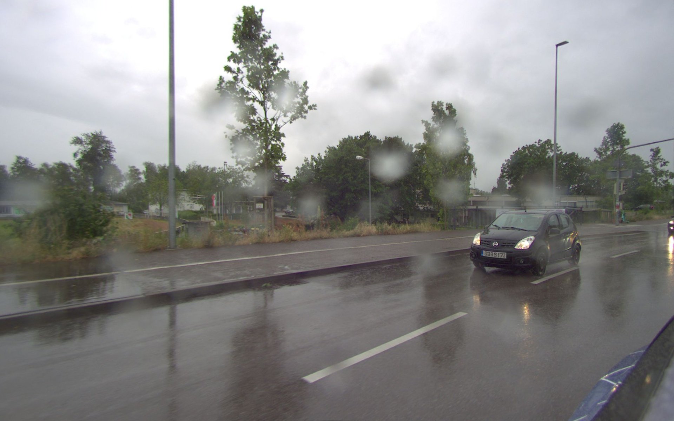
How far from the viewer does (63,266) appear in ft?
28.3

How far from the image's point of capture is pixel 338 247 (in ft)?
35.7

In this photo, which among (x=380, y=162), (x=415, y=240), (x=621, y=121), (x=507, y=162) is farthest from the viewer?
(x=507, y=162)

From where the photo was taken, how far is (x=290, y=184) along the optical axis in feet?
159

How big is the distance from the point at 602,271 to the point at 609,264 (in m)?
1.35

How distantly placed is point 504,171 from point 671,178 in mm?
36459

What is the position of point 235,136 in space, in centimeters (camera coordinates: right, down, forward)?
(-349, -242, 1252)

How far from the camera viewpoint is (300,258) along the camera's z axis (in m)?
9.02

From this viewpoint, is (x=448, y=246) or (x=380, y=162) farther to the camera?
(x=380, y=162)

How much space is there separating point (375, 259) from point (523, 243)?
11.5 feet

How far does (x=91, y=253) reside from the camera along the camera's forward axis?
28.7 ft

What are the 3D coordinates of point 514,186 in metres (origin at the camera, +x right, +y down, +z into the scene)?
(38.07, -4.05, 72.93)

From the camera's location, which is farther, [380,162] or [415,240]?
[380,162]

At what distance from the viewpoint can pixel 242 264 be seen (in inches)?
322

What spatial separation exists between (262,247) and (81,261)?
4.53 m

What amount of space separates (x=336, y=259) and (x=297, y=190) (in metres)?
39.0

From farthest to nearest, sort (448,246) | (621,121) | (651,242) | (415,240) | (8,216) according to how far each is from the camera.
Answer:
1. (621,121)
2. (651,242)
3. (415,240)
4. (448,246)
5. (8,216)

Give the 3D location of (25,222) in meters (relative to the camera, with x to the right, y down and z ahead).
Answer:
(-8.03, 0.42, 9.11)

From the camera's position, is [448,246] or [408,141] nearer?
[448,246]

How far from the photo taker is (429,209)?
56.6m

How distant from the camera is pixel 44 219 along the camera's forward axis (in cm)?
872

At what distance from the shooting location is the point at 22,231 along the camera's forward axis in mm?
8762

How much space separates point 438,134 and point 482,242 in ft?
38.4
